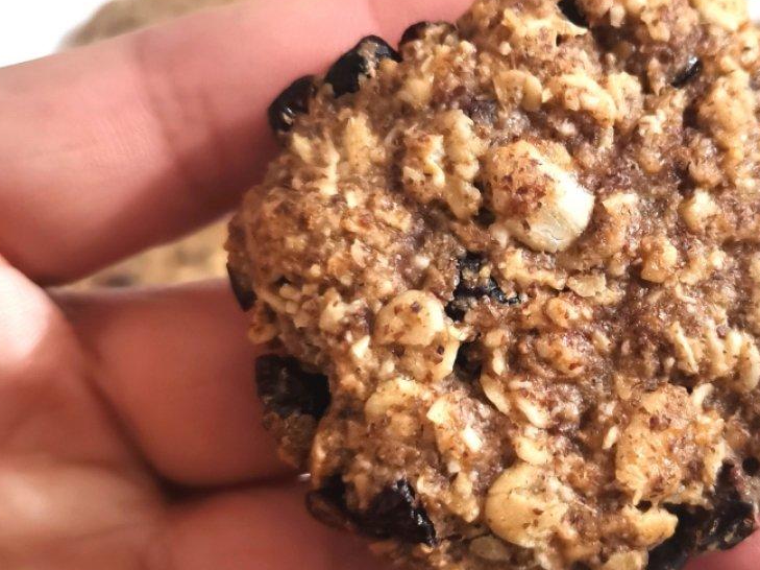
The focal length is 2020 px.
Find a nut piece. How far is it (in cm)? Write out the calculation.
Pixel: (538, 194)
Endpoints: (497, 148), (573, 239)
Size in the image = sqrt((573 - 497)**2 + (239 - 148)**2) = 119 px
Physical size ~ 1.2 cm
Distance from the camera = focal length * physical size / size in the image = 2020 * 1.2 / 119 = 20.4 cm
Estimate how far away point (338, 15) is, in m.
0.24
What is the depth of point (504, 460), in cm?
20.0
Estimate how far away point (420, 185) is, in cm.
20.3
